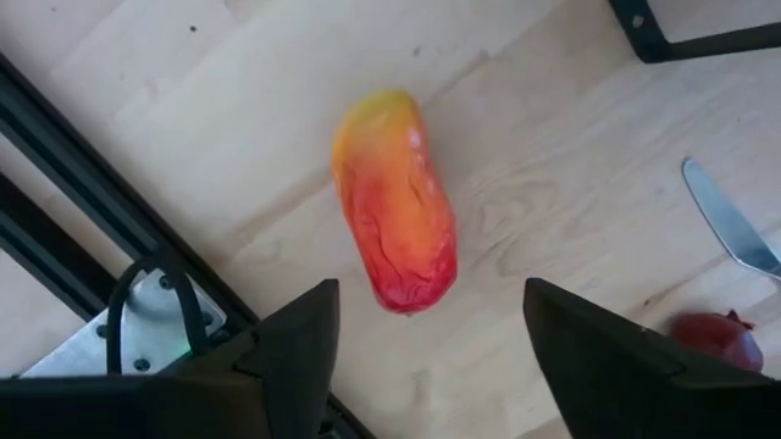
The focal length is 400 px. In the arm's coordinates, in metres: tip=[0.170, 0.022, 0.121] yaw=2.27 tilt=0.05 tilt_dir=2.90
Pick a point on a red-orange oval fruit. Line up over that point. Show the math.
Red-orange oval fruit: at (392, 194)
Where the gripper would land: (408, 208)
Offset right in the image ≈ -0.008 m
Offset up in the image ≈ 0.006 m
Image right, in the arm's axes = (cos(yaw), sin(yaw)) = (cos(2.27), sin(2.27)) = (-0.644, 0.765)
Image up, in the arm's axes = (-sin(yaw), cos(yaw)) = (-0.765, -0.644)
Move = offset right × image right + offset up × image up = -0.008 × (-0.644, 0.765) + 0.006 × (-0.765, -0.644) = (0.001, -0.010) m
Target = tip + move = (0.170, 0.022) + (0.001, -0.010) = (0.171, 0.012) m
Length of the move = √(0.001² + (-0.010)²) = 0.010 m
Already lined up (within 0.02 m)? 0.010 < 0.02, so yes
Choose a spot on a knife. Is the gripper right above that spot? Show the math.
Knife: at (749, 250)
Where the gripper would land: (408, 208)
Offset right in the image ≈ 0.222 m
Offset up in the image ≈ -0.044 m
Image right, in the arm's axes = (cos(yaw), sin(yaw)) = (cos(2.27), sin(2.27)) = (-0.644, 0.765)
Image up, in the arm's axes = (-sin(yaw), cos(yaw)) = (-0.765, -0.644)
Move = offset right × image right + offset up × image up = 0.222 × (-0.644, 0.765) + (-0.044) × (-0.765, -0.644) = (-0.109, 0.198) m
Target = tip + move = (0.170, 0.022) + (-0.109, 0.198) = (0.061, 0.220) m
Length of the move = √((-0.109)² + 0.198²) = 0.226 m
Lined up (within 0.02 m)? 0.226 ≥ 0.02, so no
